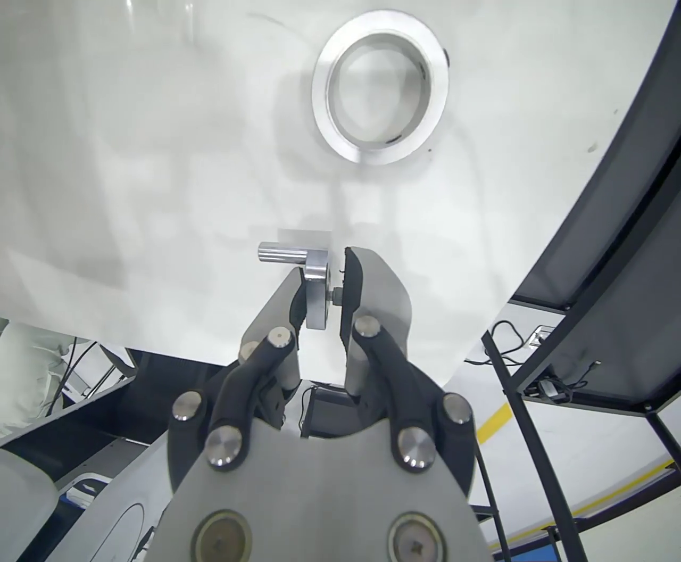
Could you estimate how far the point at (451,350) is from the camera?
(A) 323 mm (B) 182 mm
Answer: (B) 182 mm
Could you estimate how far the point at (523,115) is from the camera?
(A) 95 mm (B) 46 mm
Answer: (A) 95 mm
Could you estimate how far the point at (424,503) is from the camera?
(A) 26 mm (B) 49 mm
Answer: (B) 49 mm
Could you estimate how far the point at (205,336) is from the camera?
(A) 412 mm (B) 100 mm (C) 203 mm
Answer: (C) 203 mm
